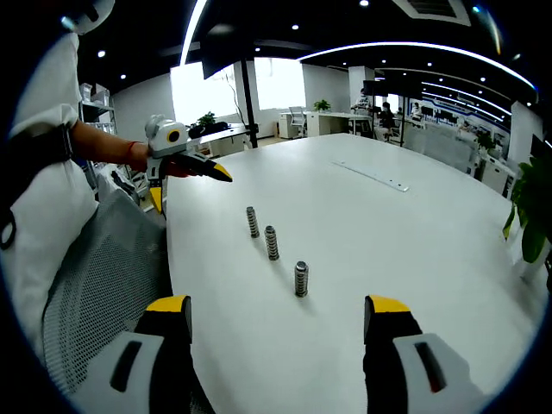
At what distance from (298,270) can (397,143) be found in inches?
181.31

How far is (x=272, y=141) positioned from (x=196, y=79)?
2.69 m

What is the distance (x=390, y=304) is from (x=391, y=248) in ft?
0.71

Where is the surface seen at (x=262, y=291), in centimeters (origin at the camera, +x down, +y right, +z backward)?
(10.4, -2.2, -23.0)

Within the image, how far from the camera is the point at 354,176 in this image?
52.1 cm

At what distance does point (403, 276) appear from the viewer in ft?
0.70

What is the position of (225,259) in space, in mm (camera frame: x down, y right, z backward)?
(74, -88, -286)

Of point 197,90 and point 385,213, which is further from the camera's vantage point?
point 197,90

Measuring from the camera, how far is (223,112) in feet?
13.07

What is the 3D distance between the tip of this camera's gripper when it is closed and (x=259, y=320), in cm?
10.0

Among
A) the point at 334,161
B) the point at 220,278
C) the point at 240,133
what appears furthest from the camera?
the point at 240,133

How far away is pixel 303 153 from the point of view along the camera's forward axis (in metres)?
0.76

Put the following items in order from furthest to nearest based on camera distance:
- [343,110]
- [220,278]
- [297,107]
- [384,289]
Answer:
[343,110] → [297,107] → [220,278] → [384,289]

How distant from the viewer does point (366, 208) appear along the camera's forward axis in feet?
1.22

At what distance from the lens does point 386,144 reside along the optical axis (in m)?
0.90

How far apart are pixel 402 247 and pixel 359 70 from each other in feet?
20.46

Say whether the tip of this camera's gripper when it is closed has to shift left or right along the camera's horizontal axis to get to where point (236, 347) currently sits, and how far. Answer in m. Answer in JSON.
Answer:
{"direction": "left", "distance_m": 0.052}

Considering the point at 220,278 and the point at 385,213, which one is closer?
the point at 220,278

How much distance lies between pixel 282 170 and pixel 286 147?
0.35m

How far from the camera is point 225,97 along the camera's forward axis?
3805mm

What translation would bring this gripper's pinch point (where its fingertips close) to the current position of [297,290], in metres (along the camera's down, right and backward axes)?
(0.034, 0.019, -0.090)

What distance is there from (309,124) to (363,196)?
4.03 metres

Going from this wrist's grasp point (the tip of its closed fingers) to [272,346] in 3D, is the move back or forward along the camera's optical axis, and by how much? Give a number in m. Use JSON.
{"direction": "forward", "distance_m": 0.039}

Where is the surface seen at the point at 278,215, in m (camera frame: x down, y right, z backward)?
(0.002, -0.001, -0.381)

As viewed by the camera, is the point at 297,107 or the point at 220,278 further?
the point at 297,107

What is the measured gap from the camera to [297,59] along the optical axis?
13.362ft

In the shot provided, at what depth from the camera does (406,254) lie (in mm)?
247
